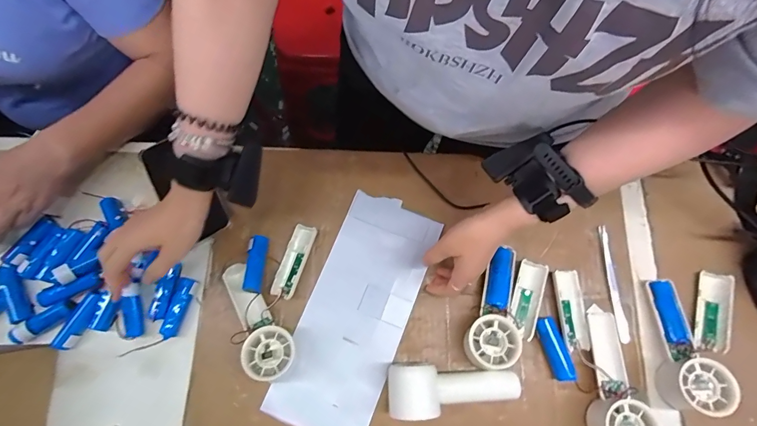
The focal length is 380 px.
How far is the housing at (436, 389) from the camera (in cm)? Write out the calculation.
Edge pixels: (388, 392), (521, 392)
True size across the line of sight ≈ 15.2 cm
Apparent size = 521 - 388 = 133 px
Depth = focal length * true size / apparent size = 380 * 15.2 / 133 = 43.4 cm
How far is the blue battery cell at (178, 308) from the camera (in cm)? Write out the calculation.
Edge pixels: (189, 277), (164, 339)
True size across the line of sight ≈ 8.4 cm
Apparent size = sqrt((189 - 164)^2 + (339 - 277)^2) = 67 px
Depth = focal length * true size / apparent size = 380 * 8.4 / 67 = 47.6 cm
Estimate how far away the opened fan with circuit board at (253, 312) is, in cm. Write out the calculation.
Edge pixels: (297, 224), (268, 382)
True size across the line of sight ≈ 19.6 cm
Apparent size = sqrt((297 - 268)^2 + (382 - 224)^2) = 161 px
Depth = focal length * true size / apparent size = 380 * 19.6 / 161 = 46.3 cm
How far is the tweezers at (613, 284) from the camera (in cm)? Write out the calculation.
Edge pixels: (600, 225), (626, 344)
True size across the line of sight ≈ 15.6 cm
Apparent size = sqrt((626 - 600)^2 + (344 - 225)^2) = 122 px
Depth = focal length * true size / apparent size = 380 * 15.6 / 122 = 48.6 cm
